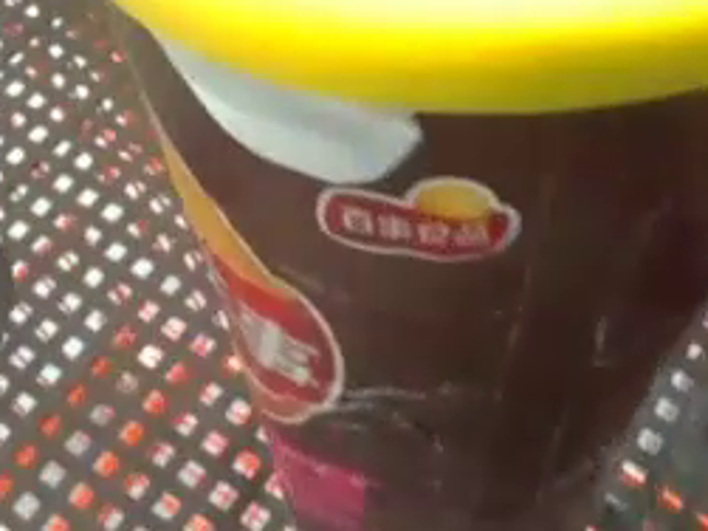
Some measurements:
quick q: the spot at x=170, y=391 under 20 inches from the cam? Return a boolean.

True

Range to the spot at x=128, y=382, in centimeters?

26.7 centimeters

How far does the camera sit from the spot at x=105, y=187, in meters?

0.296 meters

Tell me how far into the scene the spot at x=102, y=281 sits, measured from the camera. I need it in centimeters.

28.1 centimeters

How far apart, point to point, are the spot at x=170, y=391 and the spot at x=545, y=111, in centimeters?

21.4 centimeters

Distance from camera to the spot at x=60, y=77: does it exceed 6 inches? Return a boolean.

True

